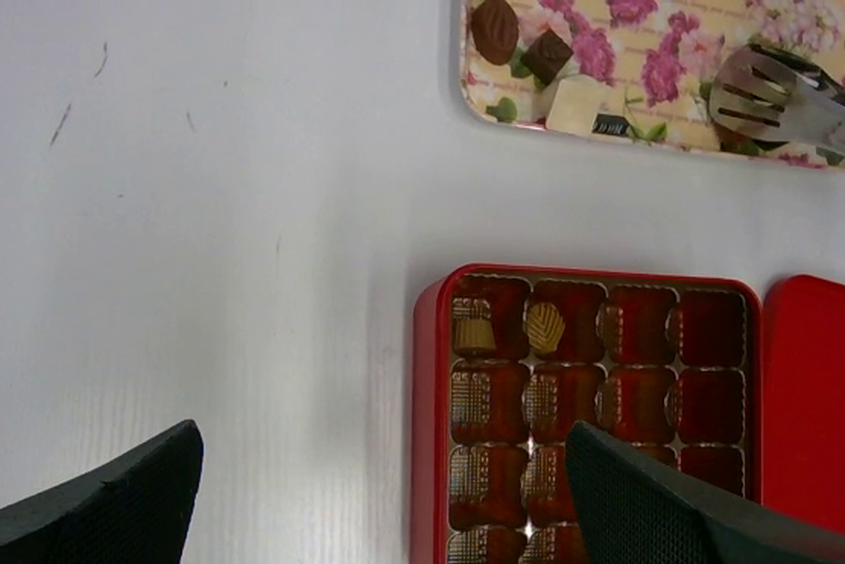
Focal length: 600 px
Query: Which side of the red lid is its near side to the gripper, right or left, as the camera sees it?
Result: Left.
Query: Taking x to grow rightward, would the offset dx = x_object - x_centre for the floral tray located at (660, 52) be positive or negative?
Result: Positive.
